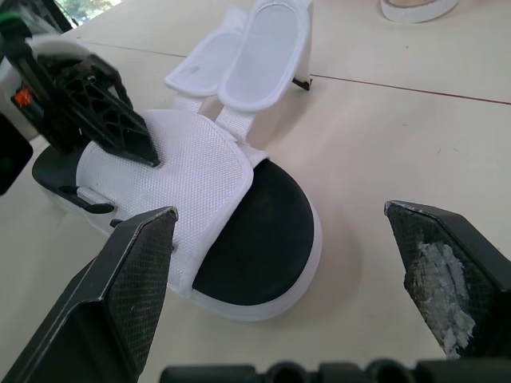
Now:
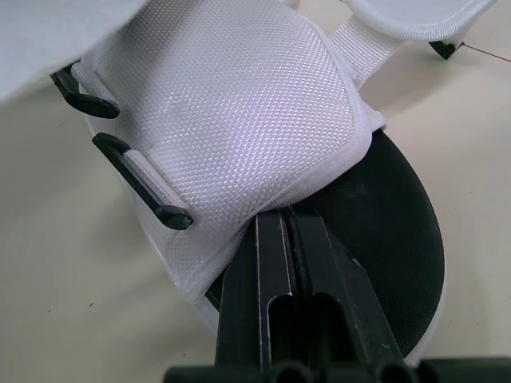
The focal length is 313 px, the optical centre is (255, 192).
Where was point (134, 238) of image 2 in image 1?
hidden
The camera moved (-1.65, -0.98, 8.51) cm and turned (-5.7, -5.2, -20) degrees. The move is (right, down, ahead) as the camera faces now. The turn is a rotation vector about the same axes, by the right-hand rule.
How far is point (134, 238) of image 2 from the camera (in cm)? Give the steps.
Same point in image 1: hidden, so can't triangulate
Estimated depth ~ 11.1 cm
